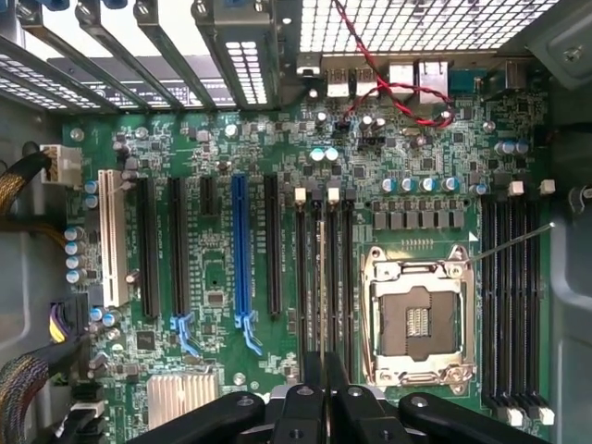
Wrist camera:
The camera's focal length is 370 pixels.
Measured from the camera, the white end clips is 22.3 cm away.
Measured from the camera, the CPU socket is 24.4 cm away.
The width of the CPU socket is 7.5 cm.
